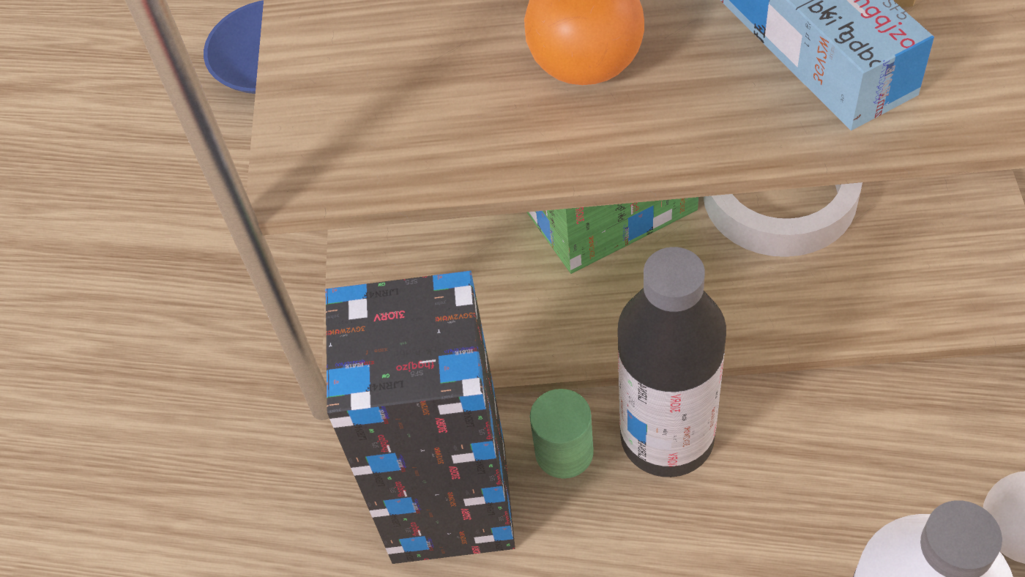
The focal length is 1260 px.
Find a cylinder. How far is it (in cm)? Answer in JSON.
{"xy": [562, 433], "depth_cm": 71.8}
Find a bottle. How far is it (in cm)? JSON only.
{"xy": [670, 366], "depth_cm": 64.6}
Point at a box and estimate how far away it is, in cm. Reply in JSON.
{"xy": [419, 414], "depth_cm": 58.8}
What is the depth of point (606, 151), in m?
0.640
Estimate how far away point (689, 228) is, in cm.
83.6
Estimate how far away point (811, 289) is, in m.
0.802
